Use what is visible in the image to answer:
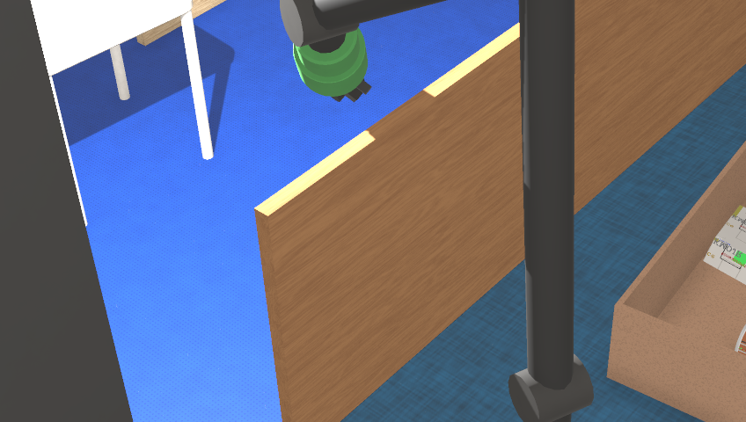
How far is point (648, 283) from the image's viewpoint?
4.964ft

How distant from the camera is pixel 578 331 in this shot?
1591mm

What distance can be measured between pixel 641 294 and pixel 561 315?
0.328 meters

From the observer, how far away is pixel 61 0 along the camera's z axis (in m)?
2.977

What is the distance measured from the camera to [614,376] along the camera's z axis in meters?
1.521

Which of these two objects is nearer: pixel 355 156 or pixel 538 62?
pixel 538 62

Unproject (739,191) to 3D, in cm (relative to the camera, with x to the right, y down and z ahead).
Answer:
(49.6, -2.7, 172.0)

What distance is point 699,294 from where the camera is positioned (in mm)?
1628

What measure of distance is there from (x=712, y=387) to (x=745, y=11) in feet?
2.788

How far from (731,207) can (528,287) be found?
0.617 m

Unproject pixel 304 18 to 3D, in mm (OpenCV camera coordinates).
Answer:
(-69, -194, 1278)

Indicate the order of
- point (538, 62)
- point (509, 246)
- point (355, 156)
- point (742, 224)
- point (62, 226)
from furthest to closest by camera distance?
point (62, 226), point (509, 246), point (742, 224), point (355, 156), point (538, 62)

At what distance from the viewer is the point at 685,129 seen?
6.254 feet

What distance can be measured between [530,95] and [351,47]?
348mm

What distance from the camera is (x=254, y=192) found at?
3.129 meters

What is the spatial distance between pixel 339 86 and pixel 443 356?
367 millimetres

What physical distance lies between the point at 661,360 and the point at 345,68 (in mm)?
491

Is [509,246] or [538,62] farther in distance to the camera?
[509,246]

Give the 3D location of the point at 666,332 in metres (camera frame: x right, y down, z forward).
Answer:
(0.330, 0.137, 1.429)

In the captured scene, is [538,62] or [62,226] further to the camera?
[62,226]

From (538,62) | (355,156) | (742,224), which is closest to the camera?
(538,62)

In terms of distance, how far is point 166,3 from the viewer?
294.4 centimetres

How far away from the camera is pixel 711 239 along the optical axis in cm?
168.6
